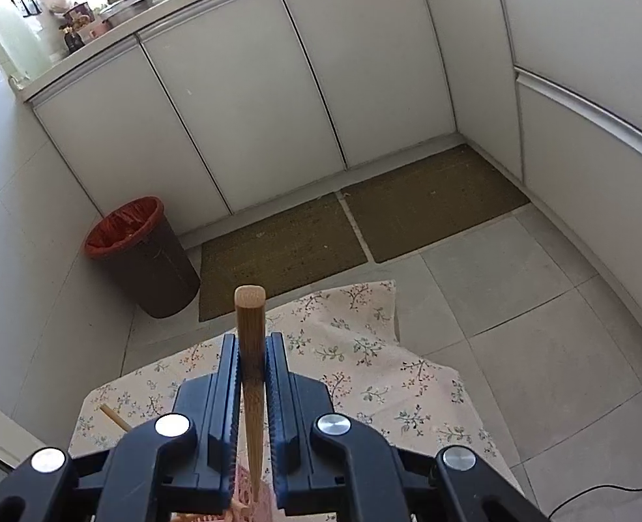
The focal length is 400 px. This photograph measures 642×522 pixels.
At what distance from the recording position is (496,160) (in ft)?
3.715

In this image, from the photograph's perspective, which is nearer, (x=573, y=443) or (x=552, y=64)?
(x=573, y=443)

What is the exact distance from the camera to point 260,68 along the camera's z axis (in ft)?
3.289

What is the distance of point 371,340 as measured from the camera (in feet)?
1.820

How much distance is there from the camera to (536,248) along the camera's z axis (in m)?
0.902

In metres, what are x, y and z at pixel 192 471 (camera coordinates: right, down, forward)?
(-0.023, 0.041, 0.067)

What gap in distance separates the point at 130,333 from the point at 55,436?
489 mm

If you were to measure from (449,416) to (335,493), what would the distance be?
1.399ft

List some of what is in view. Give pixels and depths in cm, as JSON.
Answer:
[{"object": "pink basket", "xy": [254, 517], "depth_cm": 36.1}, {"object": "upright chopstick", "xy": [251, 360], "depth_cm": 10.9}]

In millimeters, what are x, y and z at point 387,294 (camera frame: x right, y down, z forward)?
(114, 56, 680)

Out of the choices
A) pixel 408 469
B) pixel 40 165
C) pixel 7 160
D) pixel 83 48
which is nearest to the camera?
pixel 408 469

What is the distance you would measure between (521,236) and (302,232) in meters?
0.646

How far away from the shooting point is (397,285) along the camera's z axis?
965 mm

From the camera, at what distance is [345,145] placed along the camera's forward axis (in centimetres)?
120.8

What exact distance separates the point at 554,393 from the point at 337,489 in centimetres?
75.5

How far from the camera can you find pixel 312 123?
113.9 centimetres

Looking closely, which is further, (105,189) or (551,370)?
(105,189)

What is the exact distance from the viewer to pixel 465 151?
128.9 centimetres
